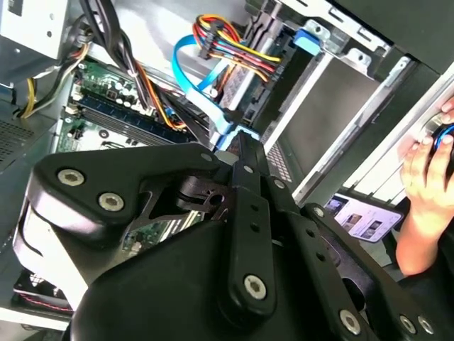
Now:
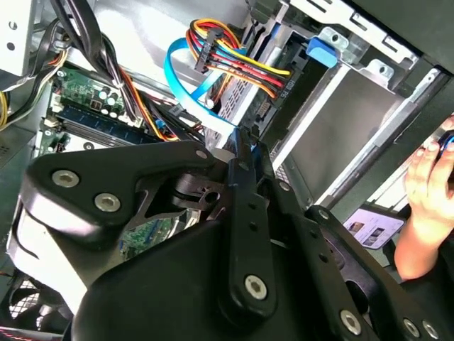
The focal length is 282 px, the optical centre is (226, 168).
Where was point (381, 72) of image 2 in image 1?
[360, 59]
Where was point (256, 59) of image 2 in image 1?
[253, 49]
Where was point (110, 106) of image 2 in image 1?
[124, 96]
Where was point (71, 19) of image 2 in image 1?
[95, 15]
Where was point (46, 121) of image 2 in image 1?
[67, 109]
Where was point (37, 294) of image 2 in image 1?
hidden
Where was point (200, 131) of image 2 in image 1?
[205, 118]
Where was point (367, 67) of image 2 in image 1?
[347, 55]
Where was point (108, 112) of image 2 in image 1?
[122, 102]
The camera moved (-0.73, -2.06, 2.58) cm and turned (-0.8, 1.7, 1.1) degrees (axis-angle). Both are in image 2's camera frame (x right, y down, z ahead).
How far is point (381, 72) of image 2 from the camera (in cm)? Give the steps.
Same point in image 1: (360, 59)
Lens distortion: small
With the camera's turn undone = (360, 59) rotated by (0.8, -1.7, -1.1) degrees = (348, 53)
Shift in x = 348 - 381 = -33 px
Pixels from centre = 348 - 226 = 122 px
Depth = (focal length * move right - pixels from centre * move ahead) / shift = (282 * (-0.73) - 122 * 2.58) / (-33) = (-205.86 - 314.76) / (-33) = -520.62 / (-33) = 15.8 cm
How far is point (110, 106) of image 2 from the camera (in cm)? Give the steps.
Same point in image 1: (124, 96)
Lens distortion: small
With the camera's turn undone = (124, 96) rotated by (0.8, -1.7, -1.1) degrees = (113, 93)
Shift in y = 93 - 106 = -13 px
Pixels from centre = 93 - 168 = -75 px
Depth = (focal length * move down - pixels from centre * move ahead) / shift = (282 * (-2.06) - (-75) * 2.58) / (-13) = (-580.92 - (-193.5)) / (-13) = -387.42 / (-13) = 29.8 cm
